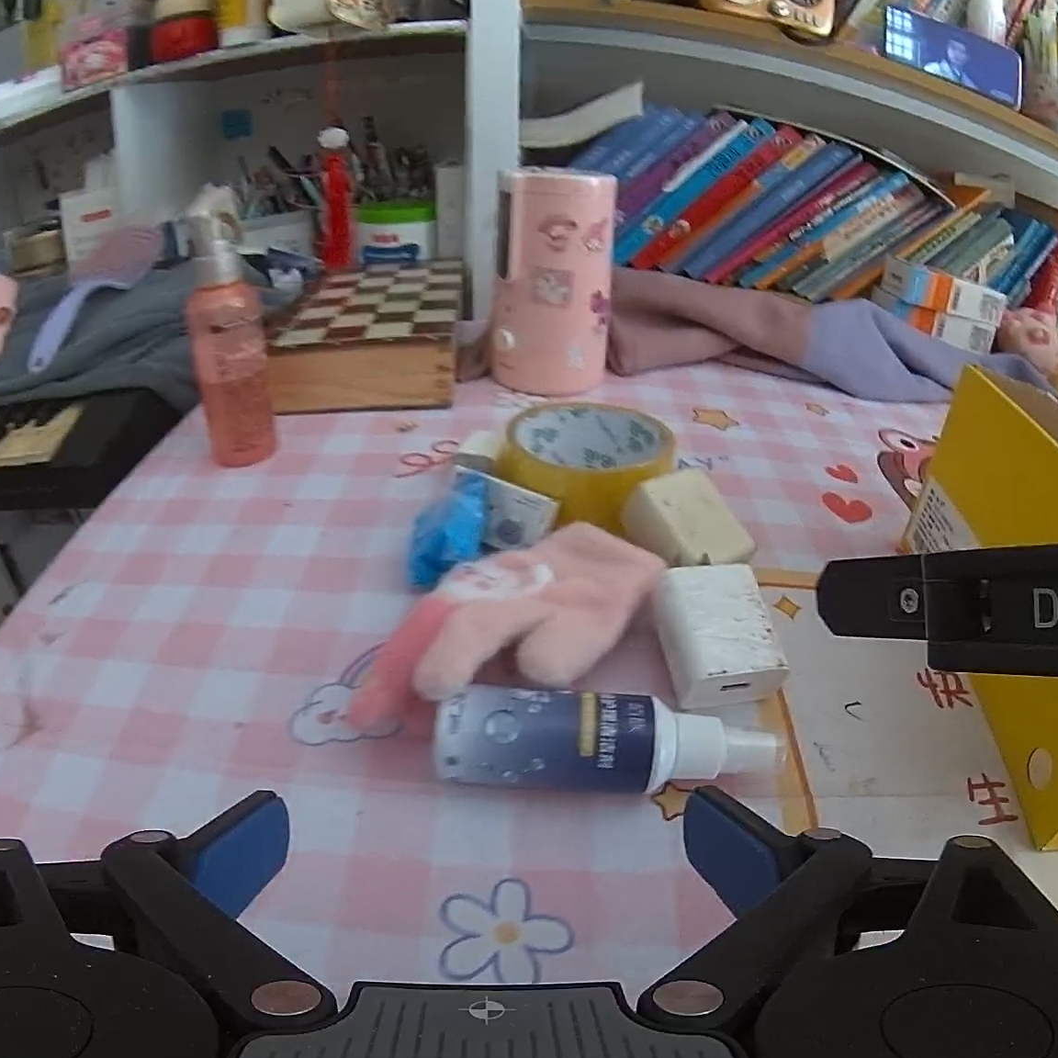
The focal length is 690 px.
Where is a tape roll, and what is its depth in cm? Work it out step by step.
Position in the image: (557, 435)
Edges: (503, 450), (655, 477)
Apparent size = √((655 - 503)² + (477 - 450)²) = 154 px
Physical size ≈ 7.6 cm
Depth = focal length × physical size / apparent size = 690 × 7.6 / 154 = 34.1 cm
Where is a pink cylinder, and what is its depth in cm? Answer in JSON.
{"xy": [557, 215], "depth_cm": 38.6}
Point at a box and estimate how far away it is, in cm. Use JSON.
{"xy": [908, 282], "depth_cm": 53.0}
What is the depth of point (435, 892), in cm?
20.5
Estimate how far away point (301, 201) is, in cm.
67.1
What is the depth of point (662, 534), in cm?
29.9
